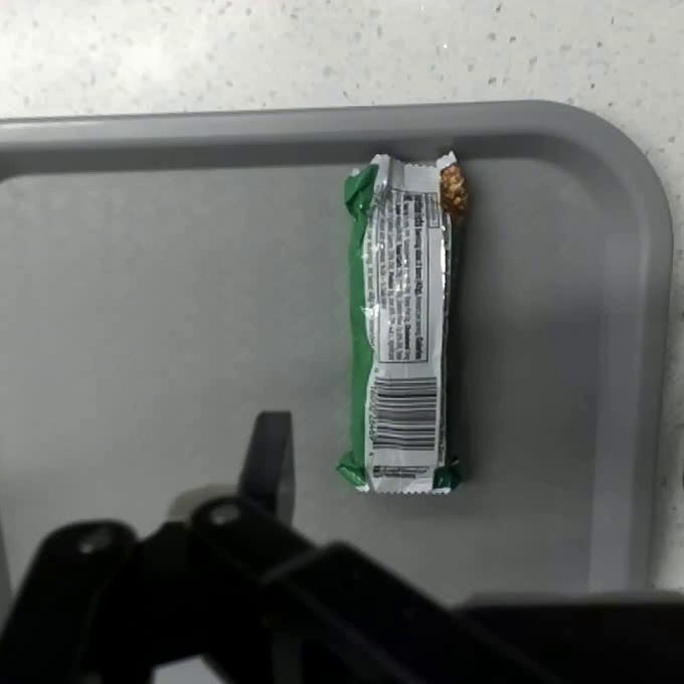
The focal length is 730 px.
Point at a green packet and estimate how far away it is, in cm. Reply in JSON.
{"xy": [406, 197], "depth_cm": 28.2}
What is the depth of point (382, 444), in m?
0.292
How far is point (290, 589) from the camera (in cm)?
9.0
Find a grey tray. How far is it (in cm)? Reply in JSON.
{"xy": [120, 244], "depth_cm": 30.0}
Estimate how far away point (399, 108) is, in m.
0.271
